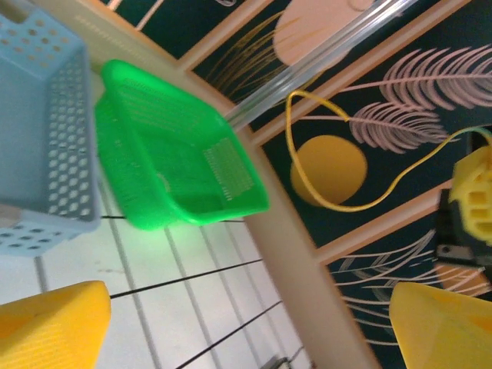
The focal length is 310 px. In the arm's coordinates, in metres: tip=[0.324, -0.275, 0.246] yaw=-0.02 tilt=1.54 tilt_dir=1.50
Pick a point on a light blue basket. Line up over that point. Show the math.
Light blue basket: at (48, 169)
Going straight down, the gripper lands: below the image
Offset right in the image ≈ -0.078 m
Offset up in the image ≈ 0.232 m
Image right, in the arm's axes = (cos(yaw), sin(yaw)) = (cos(-0.02), sin(-0.02)) = (1.000, -0.020)
Image up, in the arm's axes = (-sin(yaw), cos(yaw)) = (0.020, 1.000)
Move = offset right * image right + offset up * image up = -0.078 * (1.000, -0.020) + 0.232 * (0.020, 1.000) = (-0.073, 0.234) m
Target = tip + move = (0.324, -0.275) + (-0.073, 0.234) = (0.251, -0.041) m
Length of the move = sqrt((-0.073)^2 + 0.234^2) = 0.245 m
Lined up already (within 0.02 m)? 0.245 >= 0.02, so no
